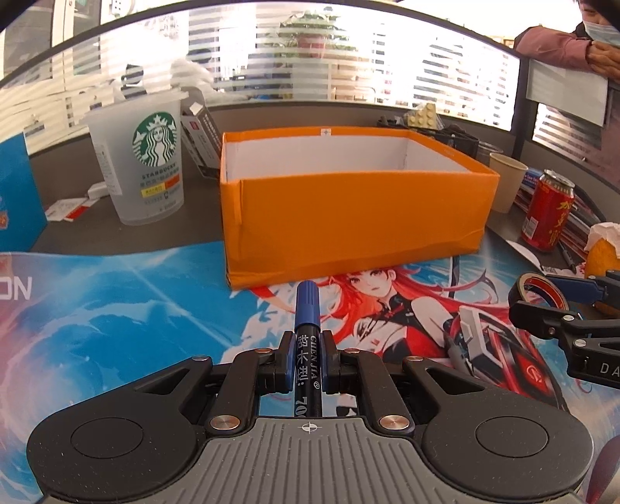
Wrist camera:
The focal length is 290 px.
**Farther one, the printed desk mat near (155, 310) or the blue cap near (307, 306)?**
The printed desk mat is the more distant one.

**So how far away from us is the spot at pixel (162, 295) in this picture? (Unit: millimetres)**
Looks like 248 mm.

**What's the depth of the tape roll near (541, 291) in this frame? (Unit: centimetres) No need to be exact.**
About 18 cm.

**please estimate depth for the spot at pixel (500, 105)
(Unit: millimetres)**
Roughly 503 mm from the viewpoint.

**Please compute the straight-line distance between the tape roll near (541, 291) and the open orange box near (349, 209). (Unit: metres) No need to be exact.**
About 0.18 m, straight-line.

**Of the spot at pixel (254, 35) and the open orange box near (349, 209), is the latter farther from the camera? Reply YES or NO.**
NO

